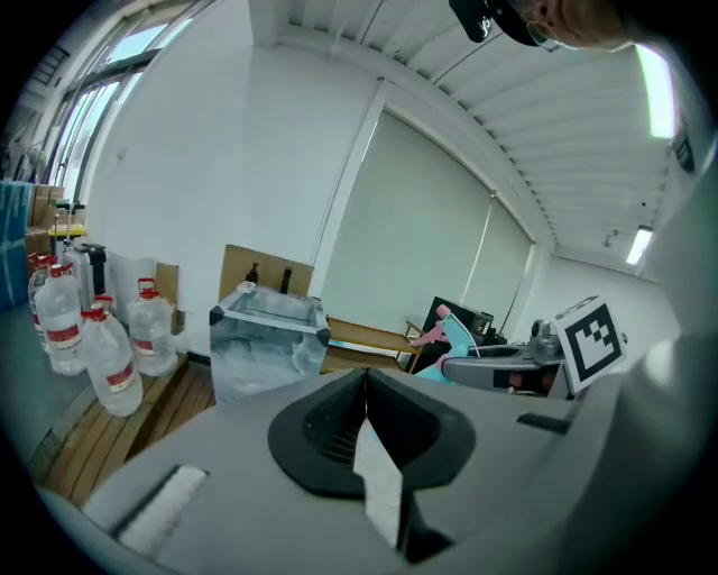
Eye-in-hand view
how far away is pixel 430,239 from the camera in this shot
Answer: Estimated at 1.525 meters.
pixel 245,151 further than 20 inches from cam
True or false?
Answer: True
